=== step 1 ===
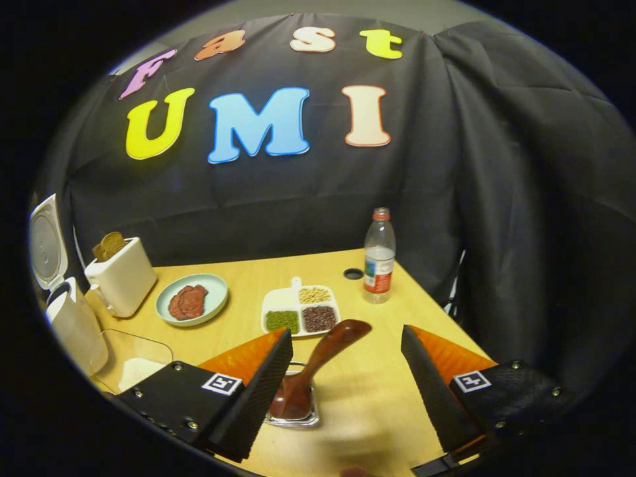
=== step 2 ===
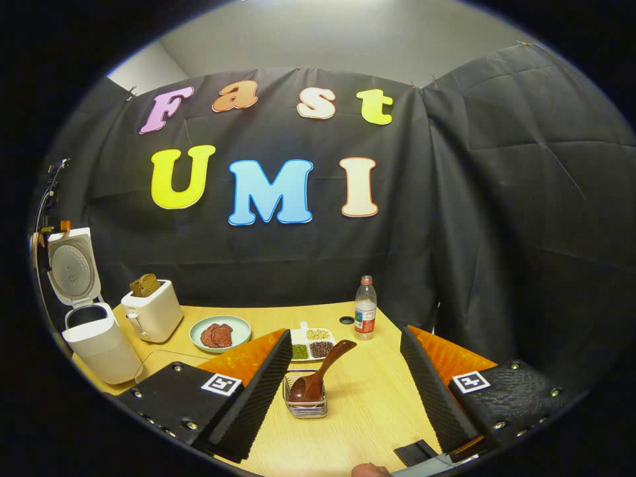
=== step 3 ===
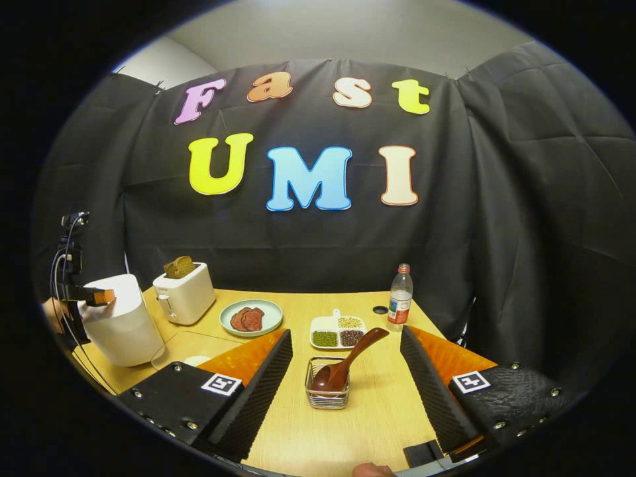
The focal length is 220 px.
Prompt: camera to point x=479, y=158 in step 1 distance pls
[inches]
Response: approx. 19.0 inches

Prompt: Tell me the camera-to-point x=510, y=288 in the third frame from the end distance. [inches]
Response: approx. 16.9 inches

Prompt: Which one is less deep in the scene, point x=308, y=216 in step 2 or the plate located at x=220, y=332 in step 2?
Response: the plate located at x=220, y=332 in step 2

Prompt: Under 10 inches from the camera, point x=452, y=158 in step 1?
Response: no

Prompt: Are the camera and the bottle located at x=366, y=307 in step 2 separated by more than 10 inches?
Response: yes

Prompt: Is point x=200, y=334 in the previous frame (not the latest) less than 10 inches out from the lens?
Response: no

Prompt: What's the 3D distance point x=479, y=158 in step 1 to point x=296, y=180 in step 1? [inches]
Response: approx. 24.3 inches

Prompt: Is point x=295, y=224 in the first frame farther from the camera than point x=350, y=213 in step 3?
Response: no

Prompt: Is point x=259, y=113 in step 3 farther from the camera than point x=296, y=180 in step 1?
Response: yes

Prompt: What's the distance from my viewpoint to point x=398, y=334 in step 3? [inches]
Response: approx. 20.2 inches

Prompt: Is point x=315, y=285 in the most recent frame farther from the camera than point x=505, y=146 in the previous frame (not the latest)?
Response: yes

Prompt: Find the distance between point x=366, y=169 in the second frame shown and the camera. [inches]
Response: approx. 36.0 inches

